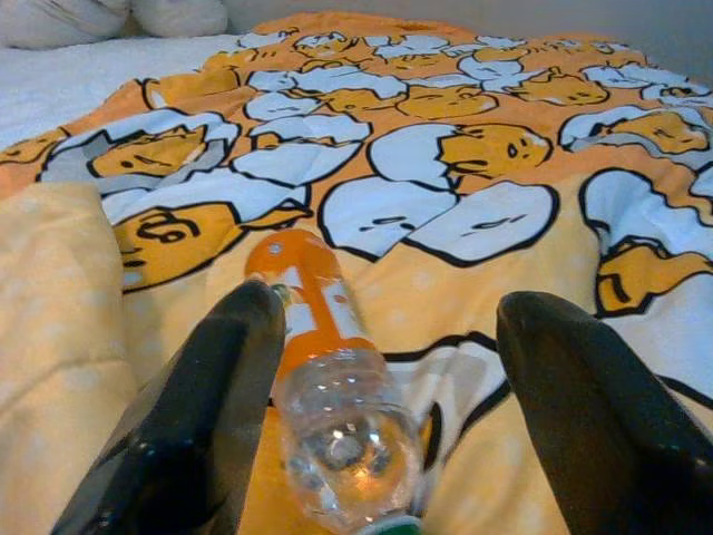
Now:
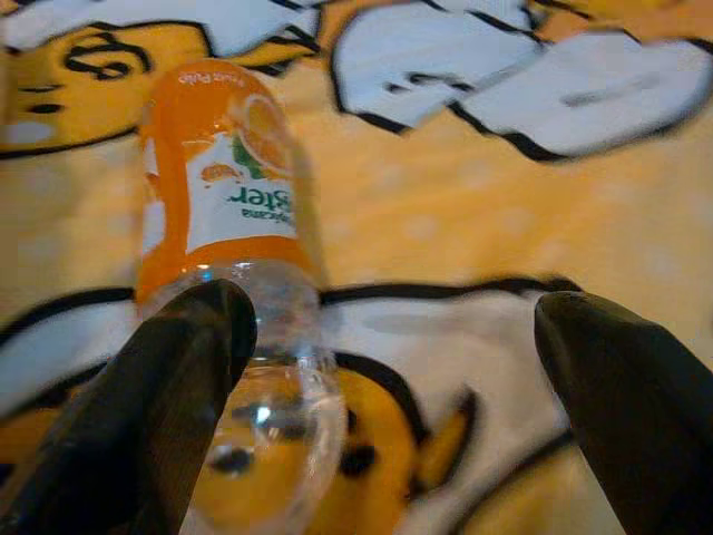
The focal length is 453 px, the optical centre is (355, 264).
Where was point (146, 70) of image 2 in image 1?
[194, 234]
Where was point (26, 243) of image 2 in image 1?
[136, 345]
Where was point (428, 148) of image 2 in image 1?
[389, 267]
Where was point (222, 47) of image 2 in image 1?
[244, 215]
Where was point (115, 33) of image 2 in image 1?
[170, 212]
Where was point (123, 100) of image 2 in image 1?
[182, 254]
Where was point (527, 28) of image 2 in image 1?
[447, 187]
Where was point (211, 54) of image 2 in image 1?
[238, 221]
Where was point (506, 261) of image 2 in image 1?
[444, 327]
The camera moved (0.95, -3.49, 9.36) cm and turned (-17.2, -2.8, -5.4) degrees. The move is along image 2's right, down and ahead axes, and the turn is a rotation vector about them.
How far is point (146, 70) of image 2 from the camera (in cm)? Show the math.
Same point in image 1: (194, 234)
Lens distortion: small
Corrected for the turn = (194, 234) rotated by (17.2, 2.8, 5.4) degrees = (218, 77)
Parallax in x = 218 − 146 = 72 px
Pixels from centre = 218 − 355 = -137 px
Depth = (focal length × move right − pixels from centre × move ahead) / parallax = (453 × 0.95 − (-137) × 9.36) / 72 = (430.35 − (-1282.32)) / 72 = 1712.67 / 72 = 23.8 cm
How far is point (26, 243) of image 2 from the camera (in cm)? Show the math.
Same point in image 1: (136, 345)
Lens distortion: small
Corrected for the turn = (136, 345) rotated by (17.2, 2.8, 5.4) degrees = (163, 188)
Parallax in x = 163 − 26 = 137 px
Pixels from centre = 163 − 355 = -192 px
Depth = (focal length × move right − pixels from centre × move ahead) / parallax = (453 × 0.95 − (-192) × 9.36) / 137 = (430.35 − (-1797.12)) / 137 = 2227.47 / 137 = 16.3 cm
